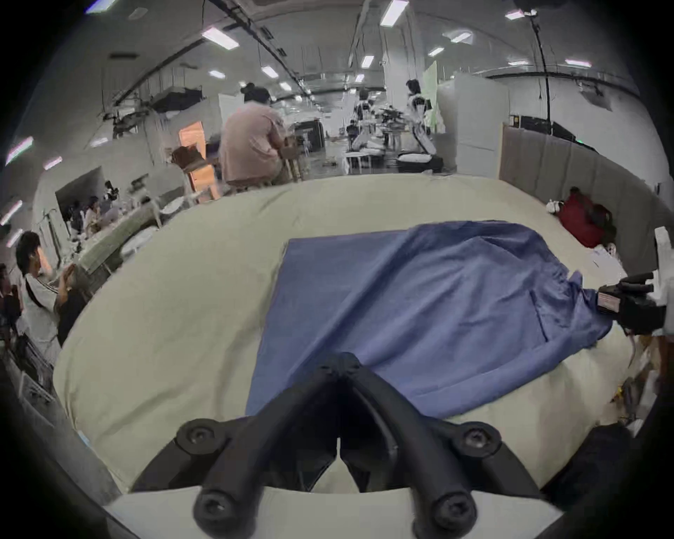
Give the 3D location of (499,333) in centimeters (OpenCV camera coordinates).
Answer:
(21.9, 8.6, 20.5)

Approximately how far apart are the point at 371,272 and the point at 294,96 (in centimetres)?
816.0

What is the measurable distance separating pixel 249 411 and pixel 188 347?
148 millimetres

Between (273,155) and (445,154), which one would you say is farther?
(445,154)

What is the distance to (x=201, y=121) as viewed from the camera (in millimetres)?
4287

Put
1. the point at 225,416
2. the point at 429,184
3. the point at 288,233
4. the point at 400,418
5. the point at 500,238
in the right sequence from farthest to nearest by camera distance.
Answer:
the point at 429,184 > the point at 288,233 > the point at 500,238 > the point at 225,416 > the point at 400,418

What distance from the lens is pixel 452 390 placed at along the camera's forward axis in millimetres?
159

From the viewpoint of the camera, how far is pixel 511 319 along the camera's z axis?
21.6 cm

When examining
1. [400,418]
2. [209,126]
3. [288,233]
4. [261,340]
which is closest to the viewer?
[400,418]

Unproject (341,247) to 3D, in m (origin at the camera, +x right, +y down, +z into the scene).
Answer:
(0.007, -0.044, 0.391)

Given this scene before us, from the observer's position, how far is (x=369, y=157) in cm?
317.8

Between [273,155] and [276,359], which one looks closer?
[276,359]

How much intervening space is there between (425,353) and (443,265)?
182mm

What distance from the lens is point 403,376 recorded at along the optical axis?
0.620 feet

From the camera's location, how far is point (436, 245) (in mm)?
367

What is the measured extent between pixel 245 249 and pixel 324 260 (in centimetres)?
21.1

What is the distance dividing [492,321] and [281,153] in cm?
170.2

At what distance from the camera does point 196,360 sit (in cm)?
21.6

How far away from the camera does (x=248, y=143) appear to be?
1.060 meters

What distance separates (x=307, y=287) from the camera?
0.315m

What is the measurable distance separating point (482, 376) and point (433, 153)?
126.63 inches

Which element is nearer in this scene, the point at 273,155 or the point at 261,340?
the point at 261,340

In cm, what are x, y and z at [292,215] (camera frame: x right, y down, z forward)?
(-13.5, -16.4, 57.3)
